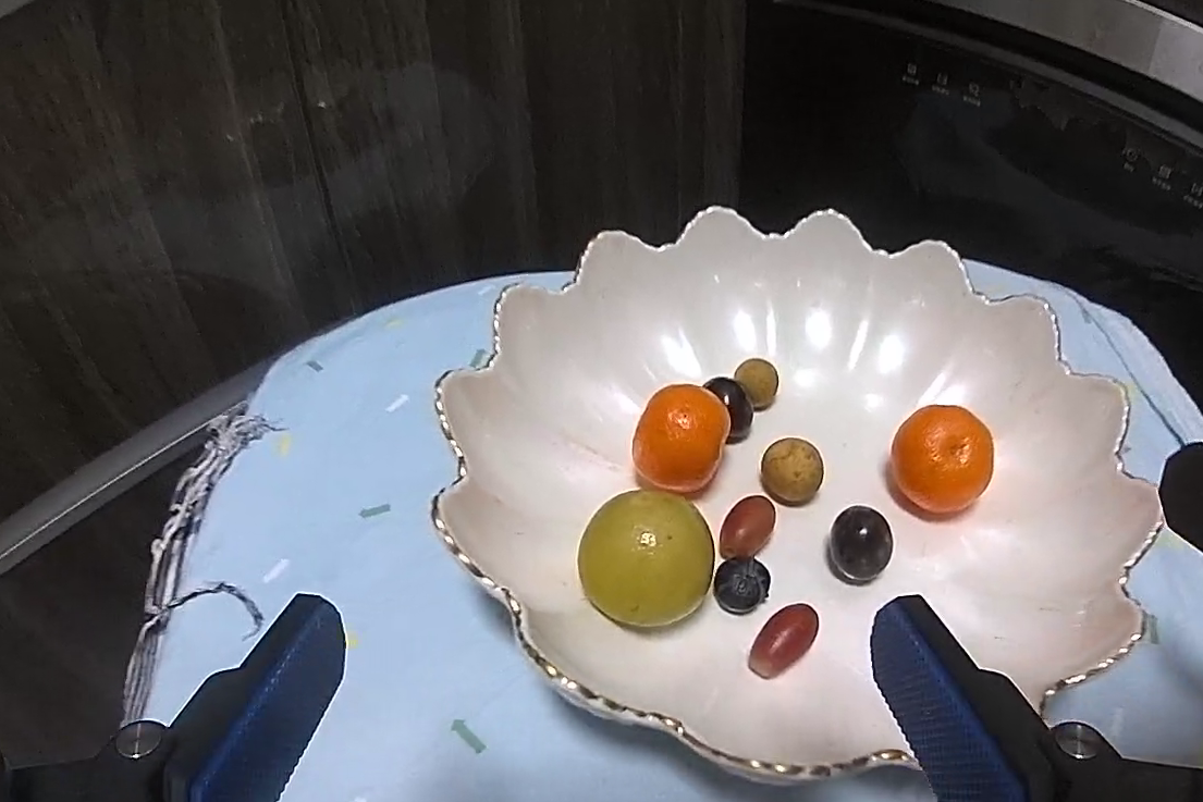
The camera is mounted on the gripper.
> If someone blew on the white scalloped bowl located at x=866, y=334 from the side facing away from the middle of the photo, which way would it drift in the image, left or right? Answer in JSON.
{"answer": "left"}
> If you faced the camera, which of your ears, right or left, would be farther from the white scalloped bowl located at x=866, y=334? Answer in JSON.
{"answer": "right"}
